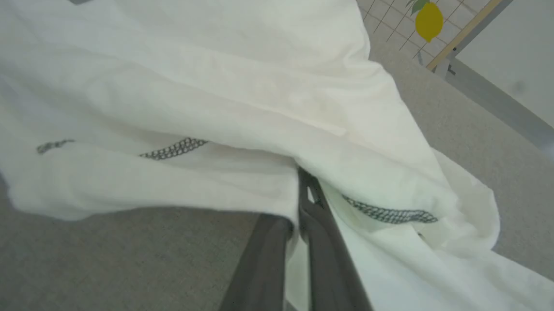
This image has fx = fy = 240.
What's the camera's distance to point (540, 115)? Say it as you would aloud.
Seventy-four centimetres.
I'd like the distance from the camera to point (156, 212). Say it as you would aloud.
Fifteen centimetres.
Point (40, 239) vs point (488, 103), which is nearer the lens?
Point (40, 239).
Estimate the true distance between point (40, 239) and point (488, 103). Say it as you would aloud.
One hundred sixteen centimetres.
